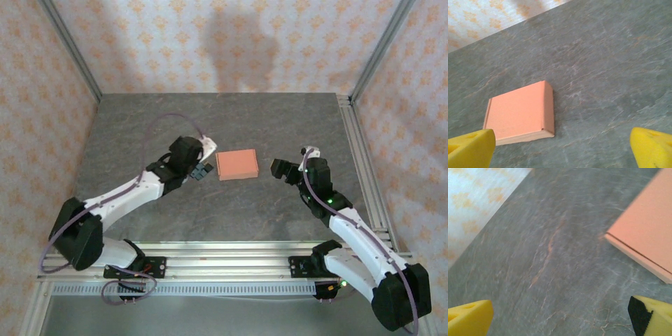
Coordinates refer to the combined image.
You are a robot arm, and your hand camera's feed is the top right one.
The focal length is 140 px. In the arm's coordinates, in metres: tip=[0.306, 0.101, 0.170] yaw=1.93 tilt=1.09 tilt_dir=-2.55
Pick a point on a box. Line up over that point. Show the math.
Box: pixel (519, 112)
Going straight down, the gripper lands at: (603, 156)
Offset right in the picture ≈ -0.140 m
Offset up in the picture ≈ 0.079 m
Picture right, in the arm's axes = (cos(yaw), sin(yaw)) = (cos(1.93), sin(1.93)) = (-0.352, 0.936)
Picture up, in the arm's axes = (-sin(yaw), cos(yaw)) = (-0.936, -0.352)
Move = offset right × picture right + offset up × picture up = -0.140 × (-0.352, 0.936) + 0.079 × (-0.936, -0.352) = (-0.025, -0.159) m
Target = tip + move = (0.306, 0.101) + (-0.025, -0.159) = (0.281, -0.058) m
Length of the move = √((-0.025)² + (-0.159)²) = 0.161 m
Lined up to begin with (within 0.02 m)? 0.161 ≥ 0.02, so no
